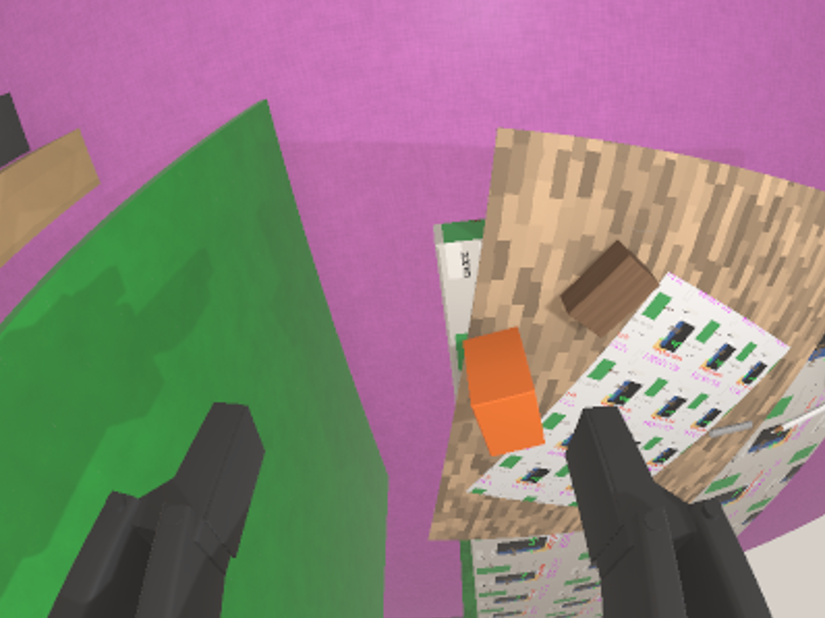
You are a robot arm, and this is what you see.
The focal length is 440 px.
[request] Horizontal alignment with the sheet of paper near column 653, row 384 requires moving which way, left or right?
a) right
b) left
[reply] a
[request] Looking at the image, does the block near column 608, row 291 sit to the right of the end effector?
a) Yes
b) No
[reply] a
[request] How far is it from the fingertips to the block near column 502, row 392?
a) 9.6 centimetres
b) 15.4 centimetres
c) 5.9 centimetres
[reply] b
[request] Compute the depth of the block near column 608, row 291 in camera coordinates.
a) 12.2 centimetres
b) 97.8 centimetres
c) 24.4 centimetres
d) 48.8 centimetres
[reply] c
